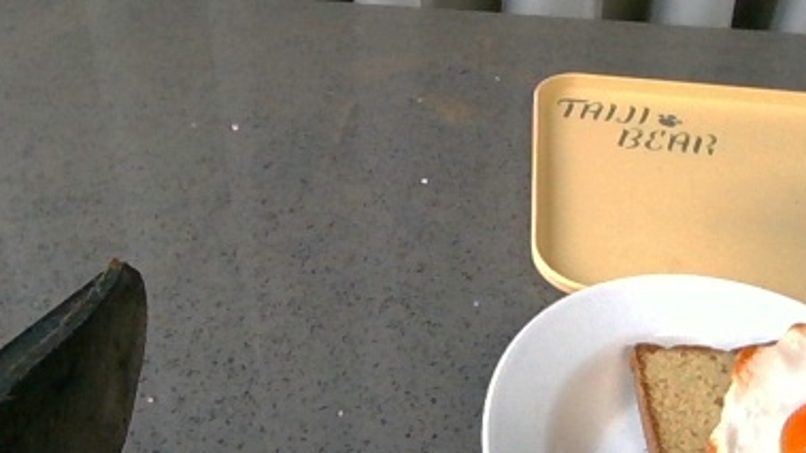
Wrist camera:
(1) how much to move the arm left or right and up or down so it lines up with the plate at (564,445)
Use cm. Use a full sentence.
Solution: Aligning the claw with the plate at (564,445) in the gripper's frame takes 5.8 centimeters right and 22.4 centimeters down.
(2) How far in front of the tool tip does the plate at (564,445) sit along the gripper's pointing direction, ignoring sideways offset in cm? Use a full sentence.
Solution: Measured along the approach axis, the fingertips are short of the plate at (564,445) by 15.8 centimeters.
